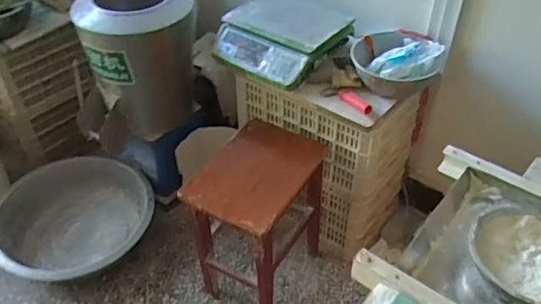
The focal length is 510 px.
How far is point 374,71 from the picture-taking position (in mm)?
1375

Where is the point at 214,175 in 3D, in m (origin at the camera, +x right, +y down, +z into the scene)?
(-0.145, 0.062, 1.313)

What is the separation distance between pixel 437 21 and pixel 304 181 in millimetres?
597

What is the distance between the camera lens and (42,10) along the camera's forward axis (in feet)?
5.921

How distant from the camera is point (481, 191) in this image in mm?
1221

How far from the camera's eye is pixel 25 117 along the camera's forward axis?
1.877 meters

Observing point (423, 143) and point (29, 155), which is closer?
point (423, 143)

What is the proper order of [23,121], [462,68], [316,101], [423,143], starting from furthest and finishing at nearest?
1. [23,121]
2. [423,143]
3. [462,68]
4. [316,101]

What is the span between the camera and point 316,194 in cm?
155.2

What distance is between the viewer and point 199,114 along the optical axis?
1.825 meters

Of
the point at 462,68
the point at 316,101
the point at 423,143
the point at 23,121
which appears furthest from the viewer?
the point at 23,121

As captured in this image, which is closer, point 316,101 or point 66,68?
point 316,101

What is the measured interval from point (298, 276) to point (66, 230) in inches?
34.23

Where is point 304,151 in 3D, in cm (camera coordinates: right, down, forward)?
(9.1, -0.1, 136.6)

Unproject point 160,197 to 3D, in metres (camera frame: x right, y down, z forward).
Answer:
(-0.395, 0.162, 1.813)

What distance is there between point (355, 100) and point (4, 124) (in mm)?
1341

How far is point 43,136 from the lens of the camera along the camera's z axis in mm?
1988

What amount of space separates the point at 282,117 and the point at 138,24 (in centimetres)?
51.1

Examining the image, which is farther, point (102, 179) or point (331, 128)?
point (102, 179)

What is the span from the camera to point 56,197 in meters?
1.865

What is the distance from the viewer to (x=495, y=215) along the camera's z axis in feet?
3.493

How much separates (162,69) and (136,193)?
547mm

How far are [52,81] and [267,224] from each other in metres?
1.089
